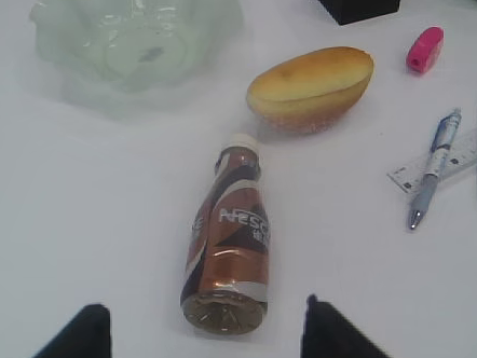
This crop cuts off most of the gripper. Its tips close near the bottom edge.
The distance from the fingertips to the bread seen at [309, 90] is 359 millimeters.
